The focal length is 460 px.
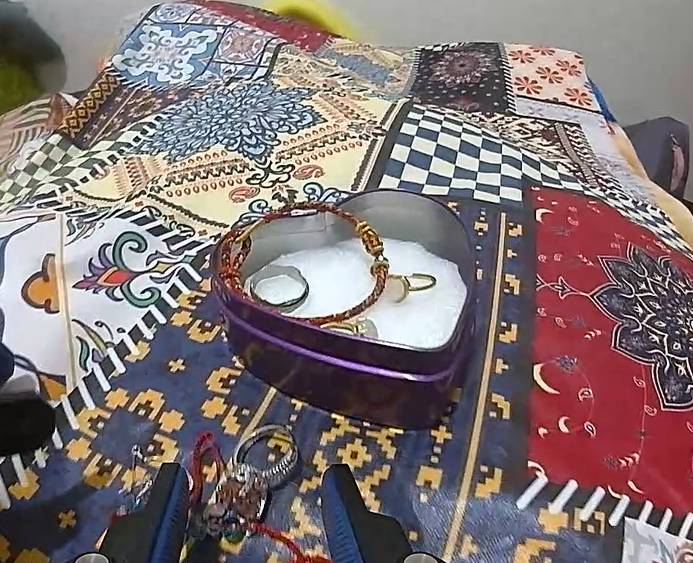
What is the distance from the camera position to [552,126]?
0.508 metres

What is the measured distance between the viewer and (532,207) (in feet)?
0.797

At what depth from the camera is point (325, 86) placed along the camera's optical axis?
345 mm

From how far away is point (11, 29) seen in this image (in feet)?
3.645

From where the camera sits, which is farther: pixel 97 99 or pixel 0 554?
pixel 97 99

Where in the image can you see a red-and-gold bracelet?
(307,215)

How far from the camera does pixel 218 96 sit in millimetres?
341

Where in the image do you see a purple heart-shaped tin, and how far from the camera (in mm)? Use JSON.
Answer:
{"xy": [341, 361], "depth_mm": 132}

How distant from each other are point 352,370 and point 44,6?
5.967ft

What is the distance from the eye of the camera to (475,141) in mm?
301

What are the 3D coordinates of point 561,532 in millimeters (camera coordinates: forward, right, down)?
(105, 64, 65)

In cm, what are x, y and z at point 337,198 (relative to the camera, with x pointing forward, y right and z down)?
(25.5, -0.4, -4.6)

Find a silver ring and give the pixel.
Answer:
(271,450)

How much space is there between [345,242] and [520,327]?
0.263 ft

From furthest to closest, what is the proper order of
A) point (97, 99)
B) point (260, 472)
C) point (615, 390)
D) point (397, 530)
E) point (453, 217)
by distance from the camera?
point (97, 99) > point (453, 217) > point (615, 390) > point (260, 472) > point (397, 530)

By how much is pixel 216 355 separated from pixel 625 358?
0.544 feet

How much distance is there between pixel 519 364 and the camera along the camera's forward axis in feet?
0.531

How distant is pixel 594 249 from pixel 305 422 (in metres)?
0.173

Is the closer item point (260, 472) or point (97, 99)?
point (260, 472)

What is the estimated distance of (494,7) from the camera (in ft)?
3.659
